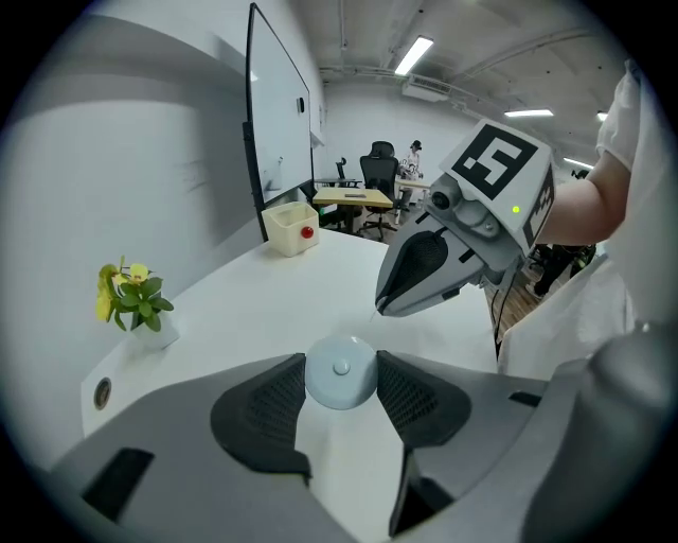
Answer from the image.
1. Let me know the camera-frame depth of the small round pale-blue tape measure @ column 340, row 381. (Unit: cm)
8.4 centimetres
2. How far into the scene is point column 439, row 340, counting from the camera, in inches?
8.4 inches
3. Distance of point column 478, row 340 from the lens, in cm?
20.5 centimetres
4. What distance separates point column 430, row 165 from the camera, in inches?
141.4 inches
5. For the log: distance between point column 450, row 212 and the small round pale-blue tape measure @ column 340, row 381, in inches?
6.1 inches
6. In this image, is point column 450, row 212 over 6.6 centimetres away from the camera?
Yes
